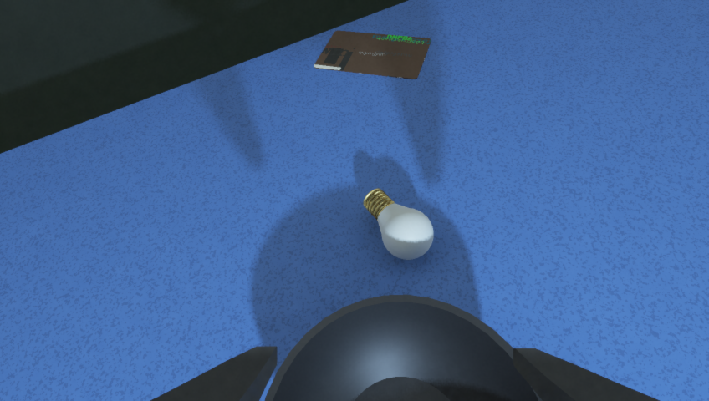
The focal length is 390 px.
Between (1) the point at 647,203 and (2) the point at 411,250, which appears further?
(1) the point at 647,203

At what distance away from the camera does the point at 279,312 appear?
0.199m

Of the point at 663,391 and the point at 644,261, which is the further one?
the point at 644,261

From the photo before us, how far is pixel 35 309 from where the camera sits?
0.707 feet

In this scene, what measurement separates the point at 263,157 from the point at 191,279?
9.2 cm

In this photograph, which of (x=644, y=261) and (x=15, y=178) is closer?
(x=644, y=261)

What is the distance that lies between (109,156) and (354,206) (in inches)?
7.36

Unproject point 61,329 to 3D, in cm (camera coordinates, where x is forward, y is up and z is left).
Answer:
(20.7, -6.8, 15.5)

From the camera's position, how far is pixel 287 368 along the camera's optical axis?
0.146 meters

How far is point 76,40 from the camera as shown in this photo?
52.2 centimetres

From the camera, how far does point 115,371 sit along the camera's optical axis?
0.191m

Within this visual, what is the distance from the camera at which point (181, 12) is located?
555 millimetres

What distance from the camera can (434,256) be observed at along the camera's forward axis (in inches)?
8.20

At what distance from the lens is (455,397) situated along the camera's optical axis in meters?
0.163

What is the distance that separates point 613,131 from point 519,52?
0.320 feet

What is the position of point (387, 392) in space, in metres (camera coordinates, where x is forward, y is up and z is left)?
(0.168, -0.083, -0.014)

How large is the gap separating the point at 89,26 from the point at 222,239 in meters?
0.471

